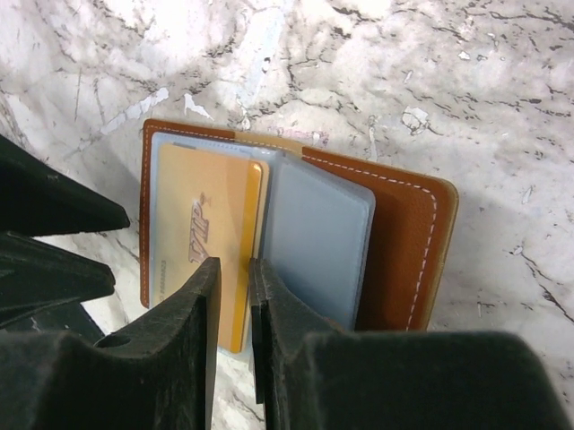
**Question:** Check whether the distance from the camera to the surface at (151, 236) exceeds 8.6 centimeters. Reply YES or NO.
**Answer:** YES

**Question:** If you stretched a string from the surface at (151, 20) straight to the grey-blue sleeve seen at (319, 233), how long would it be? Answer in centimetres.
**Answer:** The Euclidean distance from the surface at (151, 20) to the grey-blue sleeve seen at (319, 233) measures 13.5 centimeters.

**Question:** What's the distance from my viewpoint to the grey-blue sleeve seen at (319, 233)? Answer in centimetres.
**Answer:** The grey-blue sleeve seen at (319, 233) appears at a camera distance of 12.7 centimeters.

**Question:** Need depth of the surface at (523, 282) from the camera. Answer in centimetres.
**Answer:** By my estimate, the surface at (523, 282) is 11.7 centimeters from the camera.

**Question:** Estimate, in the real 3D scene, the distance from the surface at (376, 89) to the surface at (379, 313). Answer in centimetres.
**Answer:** The estimated distance from the surface at (379, 313) to the surface at (376, 89) is 7.2 centimeters.

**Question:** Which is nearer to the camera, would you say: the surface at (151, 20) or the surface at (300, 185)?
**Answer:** Checking the surface at (151, 20) against the surface at (300, 185), the one with less depth is the surface at (300, 185).

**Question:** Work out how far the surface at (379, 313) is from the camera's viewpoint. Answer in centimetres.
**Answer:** Along the camera's viewing axis, the surface at (379, 313) is 12.4 centimeters out.

